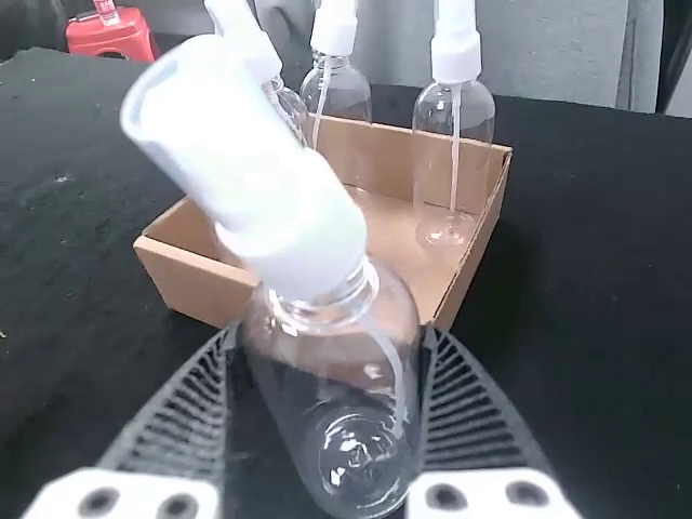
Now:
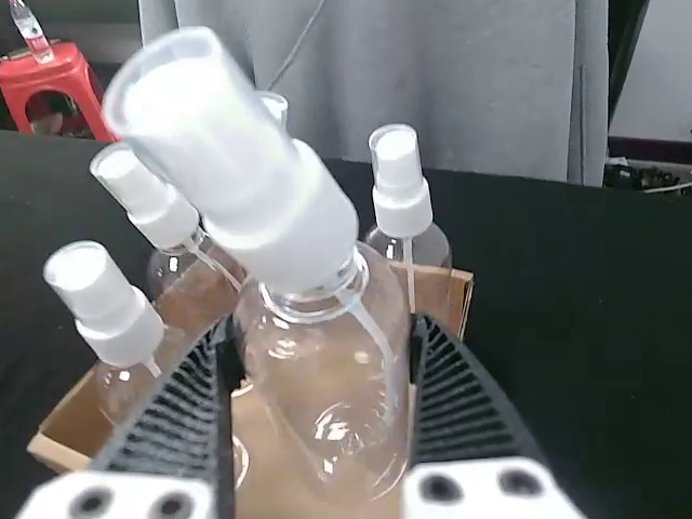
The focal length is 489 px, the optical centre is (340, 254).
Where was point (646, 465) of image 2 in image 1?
[659, 306]
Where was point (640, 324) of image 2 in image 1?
[666, 207]
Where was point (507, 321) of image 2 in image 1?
[541, 202]
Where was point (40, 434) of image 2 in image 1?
[143, 236]
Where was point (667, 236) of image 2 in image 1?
out of view
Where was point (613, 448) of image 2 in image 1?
[630, 292]
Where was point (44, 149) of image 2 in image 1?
[121, 72]
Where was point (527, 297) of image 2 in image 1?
[561, 185]
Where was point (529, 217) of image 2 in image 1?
[569, 126]
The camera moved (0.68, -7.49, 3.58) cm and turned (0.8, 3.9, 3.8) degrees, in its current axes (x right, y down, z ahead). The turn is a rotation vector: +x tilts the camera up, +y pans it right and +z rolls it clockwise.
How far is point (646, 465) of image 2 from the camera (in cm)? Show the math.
Match in image 1: (659, 306)
Lens distortion: small
Corrected for the turn = (659, 306) rotated by (-0.8, -3.9, -3.8) degrees = (617, 291)
Parallax in y = 291 - 465 = -174 px
Pixels from centre = 291 - 254 = 37 px
Depth = (focal length * move down - pixels from centre * move ahead) / parallax = (489 * (-7.49) - 37 * 3.58) / (-174) = (-3662.61 - 132.46) / (-174) = -3795.07 / (-174) = 21.8 cm
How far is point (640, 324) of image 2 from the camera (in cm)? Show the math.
Match in image 1: (666, 207)
Lens distortion: small
Corrected for the turn = (666, 207) rotated by (-0.8, -3.9, -3.8) degrees = (616, 196)
Parallax in y = 196 - 324 = -128 px
Pixels from centre = 196 - 254 = -58 px
Depth = (focal length * move down - pixels from centre * move ahead) / parallax = (489 * (-7.49) - (-58) * 3.58) / (-128) = (-3662.61 - (-207.64)) / (-128) = -3454.97 / (-128) = 27.0 cm
